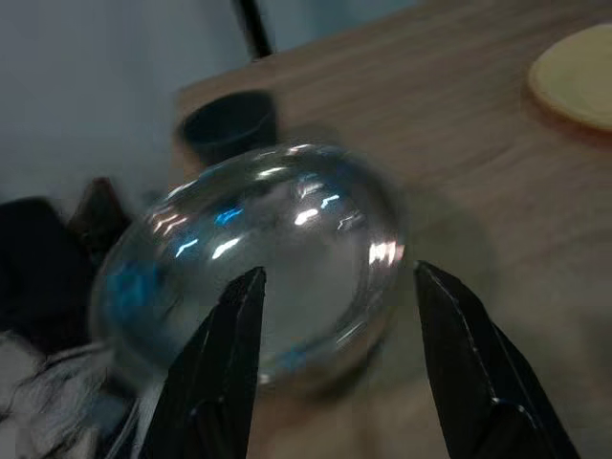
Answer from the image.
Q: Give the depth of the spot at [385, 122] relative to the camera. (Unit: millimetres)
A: The depth is 387 millimetres.
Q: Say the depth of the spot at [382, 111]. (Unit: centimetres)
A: I'd estimate 40.6 centimetres.
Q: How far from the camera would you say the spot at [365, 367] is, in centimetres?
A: Somewhere near 20.1 centimetres.
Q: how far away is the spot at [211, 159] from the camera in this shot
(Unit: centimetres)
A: I'd estimate 32.1 centimetres.
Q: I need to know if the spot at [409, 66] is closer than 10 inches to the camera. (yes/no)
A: No.
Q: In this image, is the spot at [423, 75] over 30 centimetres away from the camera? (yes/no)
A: Yes.
